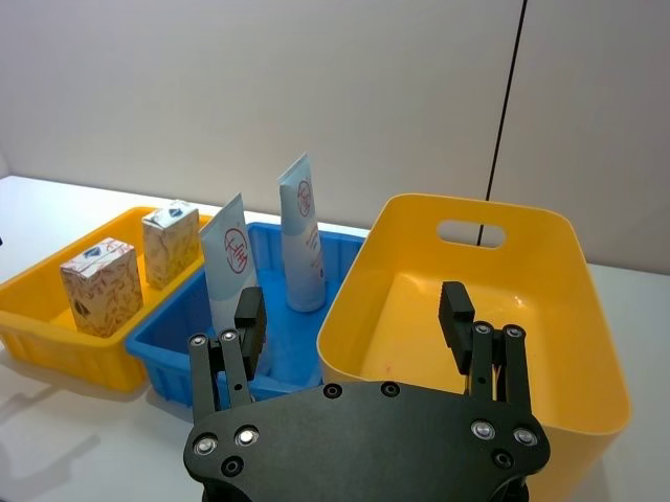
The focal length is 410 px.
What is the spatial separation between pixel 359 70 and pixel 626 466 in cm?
47.5

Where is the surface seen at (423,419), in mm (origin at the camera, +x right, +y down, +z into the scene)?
(23, 46, 110)

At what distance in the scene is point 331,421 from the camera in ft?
0.365

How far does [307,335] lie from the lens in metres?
0.424

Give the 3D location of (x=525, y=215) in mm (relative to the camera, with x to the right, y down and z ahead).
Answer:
(188, -33, 408)

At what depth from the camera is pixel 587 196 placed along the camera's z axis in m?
0.491

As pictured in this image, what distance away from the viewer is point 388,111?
52.1cm

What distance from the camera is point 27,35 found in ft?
2.121

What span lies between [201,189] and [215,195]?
0.087 feet

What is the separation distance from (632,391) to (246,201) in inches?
22.20

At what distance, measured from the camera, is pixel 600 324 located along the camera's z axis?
271mm

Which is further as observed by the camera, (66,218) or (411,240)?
(66,218)

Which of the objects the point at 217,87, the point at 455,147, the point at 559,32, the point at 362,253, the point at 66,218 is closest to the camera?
the point at 362,253

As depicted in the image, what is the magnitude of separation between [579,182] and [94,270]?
1.729ft

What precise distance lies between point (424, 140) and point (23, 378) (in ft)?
1.671

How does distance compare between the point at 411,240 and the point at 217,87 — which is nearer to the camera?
the point at 411,240

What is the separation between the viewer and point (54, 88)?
0.684m

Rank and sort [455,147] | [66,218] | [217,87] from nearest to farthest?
[455,147], [217,87], [66,218]

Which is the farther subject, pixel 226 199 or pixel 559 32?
pixel 226 199

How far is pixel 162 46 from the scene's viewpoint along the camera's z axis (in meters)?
0.582

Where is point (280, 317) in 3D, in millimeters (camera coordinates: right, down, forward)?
(-62, 75, 450)

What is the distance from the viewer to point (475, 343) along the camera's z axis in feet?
0.493

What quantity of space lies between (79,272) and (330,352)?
239 mm
